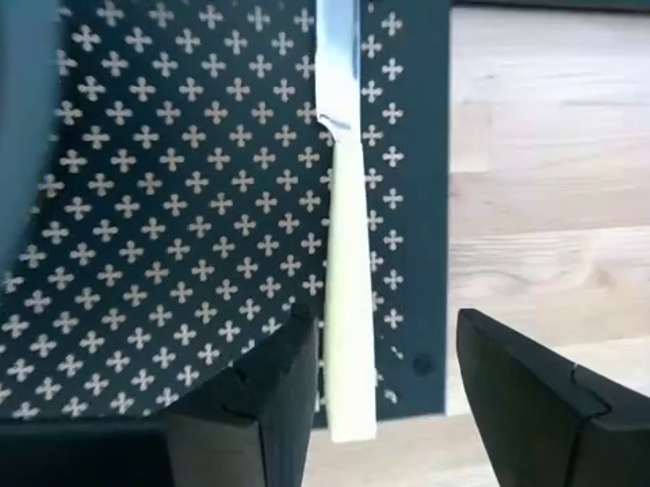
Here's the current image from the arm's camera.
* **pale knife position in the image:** <344, 244>
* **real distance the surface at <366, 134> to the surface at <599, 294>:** 283 millimeters
